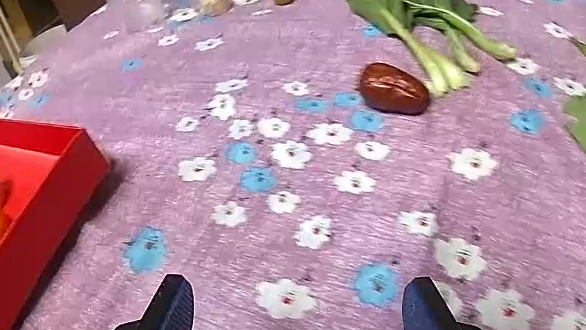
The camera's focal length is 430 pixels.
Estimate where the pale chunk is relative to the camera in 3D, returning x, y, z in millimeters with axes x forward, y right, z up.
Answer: (430, -84, 179)
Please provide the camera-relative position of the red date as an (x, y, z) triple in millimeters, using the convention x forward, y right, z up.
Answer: (263, 62, 52)
